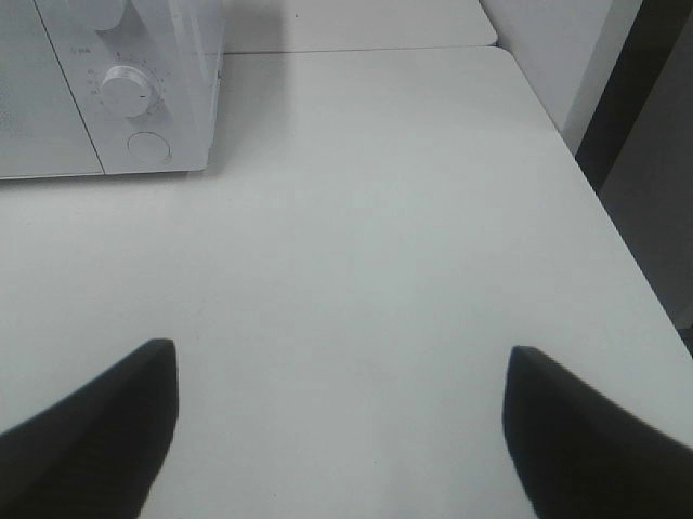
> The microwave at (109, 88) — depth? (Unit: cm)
41.9 centimetres.
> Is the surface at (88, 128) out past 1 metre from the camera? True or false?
False.
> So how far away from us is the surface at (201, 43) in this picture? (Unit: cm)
51.1 centimetres.
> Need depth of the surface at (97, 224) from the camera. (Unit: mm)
476 millimetres.
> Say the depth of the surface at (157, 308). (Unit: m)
0.417 metres.
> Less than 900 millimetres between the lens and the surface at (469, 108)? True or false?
True.
